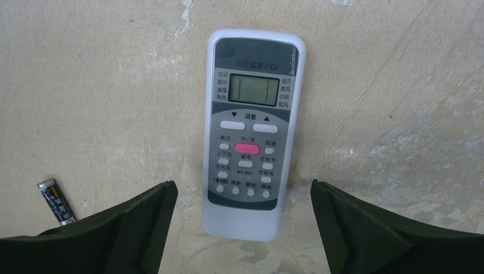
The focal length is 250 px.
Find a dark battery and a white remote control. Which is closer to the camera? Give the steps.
Dark battery: pixel (47, 186), depth ~ 17.8 cm
White remote control: pixel (256, 58), depth ~ 13.3 cm
Depths: 13.3 < 17.8
Answer: white remote control
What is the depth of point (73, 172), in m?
0.181
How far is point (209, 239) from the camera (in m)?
0.190
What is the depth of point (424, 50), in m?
0.141
